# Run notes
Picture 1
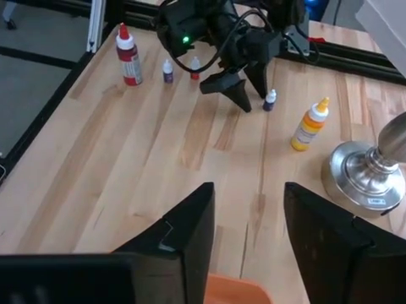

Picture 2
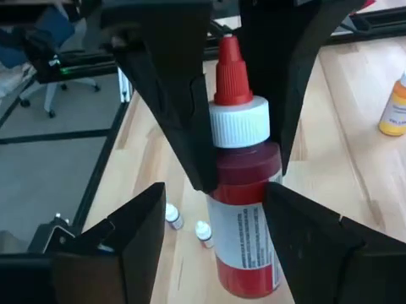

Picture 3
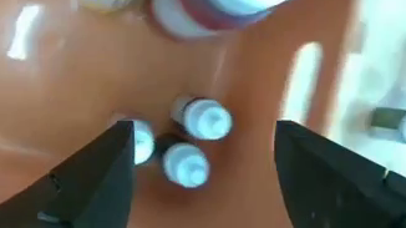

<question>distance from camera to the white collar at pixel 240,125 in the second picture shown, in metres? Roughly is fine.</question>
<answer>Roughly 0.10 metres.</answer>
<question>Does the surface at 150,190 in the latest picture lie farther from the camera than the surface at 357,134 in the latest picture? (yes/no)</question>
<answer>No.</answer>
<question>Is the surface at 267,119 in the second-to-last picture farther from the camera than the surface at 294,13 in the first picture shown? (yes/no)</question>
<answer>No.</answer>
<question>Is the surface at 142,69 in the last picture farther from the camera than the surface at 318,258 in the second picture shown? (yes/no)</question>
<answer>Yes.</answer>
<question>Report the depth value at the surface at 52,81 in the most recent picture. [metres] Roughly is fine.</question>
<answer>Roughly 0.19 metres.</answer>
